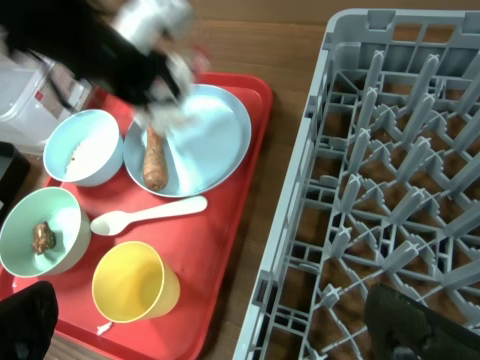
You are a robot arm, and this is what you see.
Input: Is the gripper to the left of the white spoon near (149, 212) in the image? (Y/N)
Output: N
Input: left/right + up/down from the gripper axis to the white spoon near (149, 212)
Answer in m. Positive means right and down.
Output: -0.082, 0.143
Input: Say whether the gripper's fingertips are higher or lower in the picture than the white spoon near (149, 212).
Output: lower
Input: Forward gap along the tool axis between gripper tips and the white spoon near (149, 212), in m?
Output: 0.293
